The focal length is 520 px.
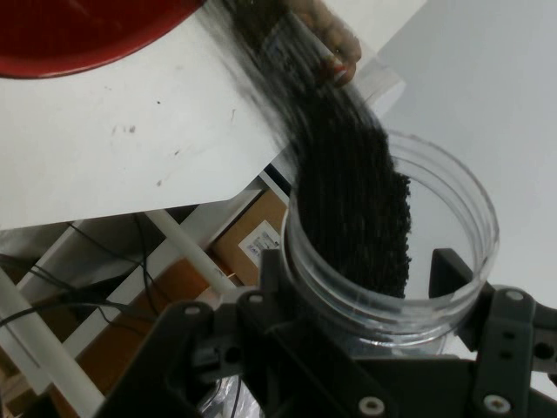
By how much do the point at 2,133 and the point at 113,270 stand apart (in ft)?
4.673

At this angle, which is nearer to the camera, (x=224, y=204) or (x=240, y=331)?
(x=240, y=331)

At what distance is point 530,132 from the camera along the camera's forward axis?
1.009 metres

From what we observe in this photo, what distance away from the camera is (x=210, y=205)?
1213 mm

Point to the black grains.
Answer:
(348,182)

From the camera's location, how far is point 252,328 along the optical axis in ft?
0.435

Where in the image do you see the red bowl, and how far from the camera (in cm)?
(79, 36), 20.2 cm

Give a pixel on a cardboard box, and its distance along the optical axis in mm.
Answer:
[251, 240], 1374 mm

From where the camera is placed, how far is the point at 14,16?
0.186 m

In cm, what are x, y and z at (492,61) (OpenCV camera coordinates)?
(40.8, -28.2, 101.7)

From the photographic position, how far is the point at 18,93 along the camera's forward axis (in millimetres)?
284

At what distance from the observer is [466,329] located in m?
0.160

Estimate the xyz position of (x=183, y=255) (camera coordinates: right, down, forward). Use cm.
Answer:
(-21.7, 10.7, 119.1)

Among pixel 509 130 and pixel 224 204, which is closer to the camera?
pixel 509 130

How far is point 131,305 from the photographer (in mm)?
1273

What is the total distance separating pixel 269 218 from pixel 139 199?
83.5 centimetres

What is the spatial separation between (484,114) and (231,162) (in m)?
0.607

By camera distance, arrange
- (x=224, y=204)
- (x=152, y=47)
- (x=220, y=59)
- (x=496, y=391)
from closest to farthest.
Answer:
1. (x=496, y=391)
2. (x=152, y=47)
3. (x=220, y=59)
4. (x=224, y=204)

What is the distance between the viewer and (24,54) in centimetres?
18.3

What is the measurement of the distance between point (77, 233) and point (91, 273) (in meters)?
0.325
